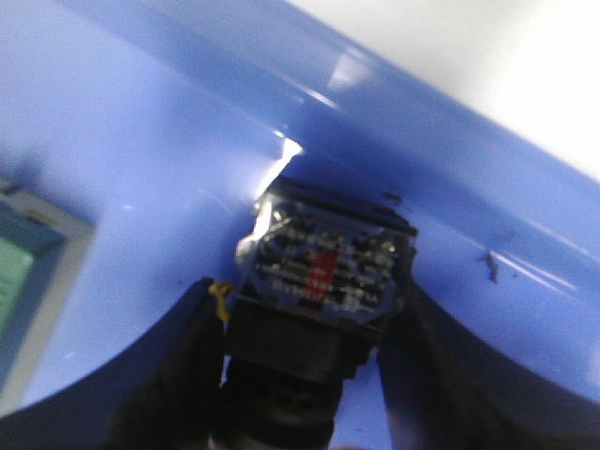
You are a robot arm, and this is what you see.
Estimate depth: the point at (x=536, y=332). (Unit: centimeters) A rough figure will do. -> ~13 cm.
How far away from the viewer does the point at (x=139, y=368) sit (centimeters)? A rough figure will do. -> ~8 cm.
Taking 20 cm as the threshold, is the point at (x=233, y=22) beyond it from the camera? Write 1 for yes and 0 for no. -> 0
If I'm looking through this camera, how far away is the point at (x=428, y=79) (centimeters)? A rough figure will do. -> ~12 cm.
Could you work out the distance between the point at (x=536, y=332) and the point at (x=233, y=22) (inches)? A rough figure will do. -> ~5 in.
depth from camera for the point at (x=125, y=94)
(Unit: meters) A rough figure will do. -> ~0.13 m.
